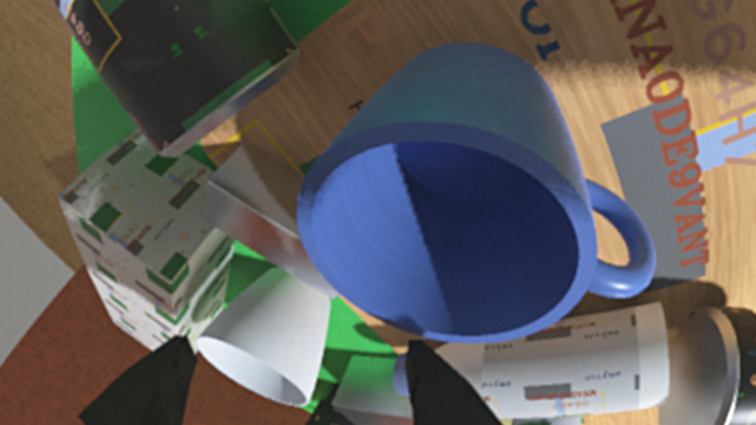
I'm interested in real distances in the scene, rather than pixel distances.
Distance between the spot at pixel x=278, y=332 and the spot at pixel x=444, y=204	12.2 cm
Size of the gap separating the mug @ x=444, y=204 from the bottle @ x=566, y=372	6.6 cm
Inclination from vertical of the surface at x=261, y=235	90 degrees
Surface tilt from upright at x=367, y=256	2 degrees
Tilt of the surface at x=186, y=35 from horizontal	49 degrees
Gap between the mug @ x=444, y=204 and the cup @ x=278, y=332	9.9 cm
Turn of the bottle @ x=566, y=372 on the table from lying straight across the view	32 degrees
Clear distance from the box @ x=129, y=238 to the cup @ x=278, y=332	1.4 cm
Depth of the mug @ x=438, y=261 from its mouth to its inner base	6.5 cm
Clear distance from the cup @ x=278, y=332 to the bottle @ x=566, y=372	4.8 cm
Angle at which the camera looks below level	44 degrees
